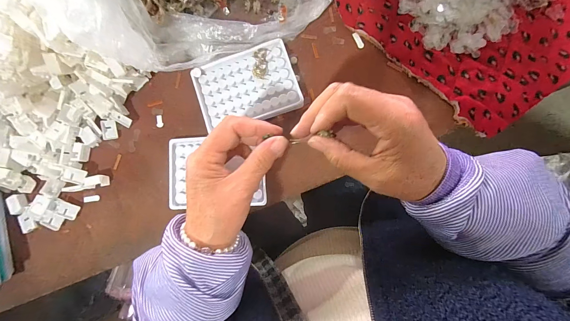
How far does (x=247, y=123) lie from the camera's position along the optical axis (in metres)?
0.235

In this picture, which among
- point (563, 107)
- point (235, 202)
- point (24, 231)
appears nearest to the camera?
point (235, 202)

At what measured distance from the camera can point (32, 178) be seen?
36.8 cm

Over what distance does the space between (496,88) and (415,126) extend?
230 millimetres

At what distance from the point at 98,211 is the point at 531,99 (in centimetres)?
58.3

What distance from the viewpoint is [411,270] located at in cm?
25.1

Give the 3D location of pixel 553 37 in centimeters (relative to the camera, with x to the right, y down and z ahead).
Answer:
(33.9, -15.6, 32.6)

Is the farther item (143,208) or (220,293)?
(143,208)

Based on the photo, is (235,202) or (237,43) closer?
(235,202)

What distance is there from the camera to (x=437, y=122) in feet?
1.101

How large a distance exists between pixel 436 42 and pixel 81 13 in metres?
0.399

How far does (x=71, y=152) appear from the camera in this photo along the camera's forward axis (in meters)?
0.355

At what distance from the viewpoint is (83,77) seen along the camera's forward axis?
13.71 inches

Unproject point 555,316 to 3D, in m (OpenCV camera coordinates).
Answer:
(0.179, 0.103, 0.171)

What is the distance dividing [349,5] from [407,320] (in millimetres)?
366

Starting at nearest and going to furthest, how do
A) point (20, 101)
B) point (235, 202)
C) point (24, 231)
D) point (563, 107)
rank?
point (235, 202) → point (20, 101) → point (24, 231) → point (563, 107)

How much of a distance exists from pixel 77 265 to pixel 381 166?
419 millimetres

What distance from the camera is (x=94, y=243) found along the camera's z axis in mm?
354

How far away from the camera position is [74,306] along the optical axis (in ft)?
2.192

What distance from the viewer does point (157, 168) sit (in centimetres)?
35.8

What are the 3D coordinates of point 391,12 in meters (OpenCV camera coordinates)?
(0.142, -0.196, 0.344)

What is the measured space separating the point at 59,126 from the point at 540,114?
2.439 feet

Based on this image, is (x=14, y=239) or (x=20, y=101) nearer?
(x=20, y=101)
